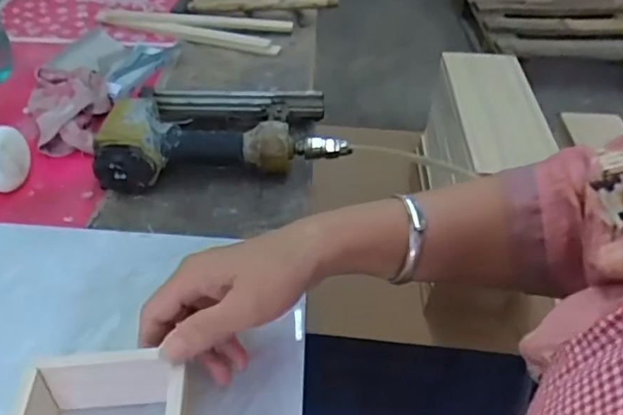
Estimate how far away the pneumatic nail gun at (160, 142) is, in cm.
60.9
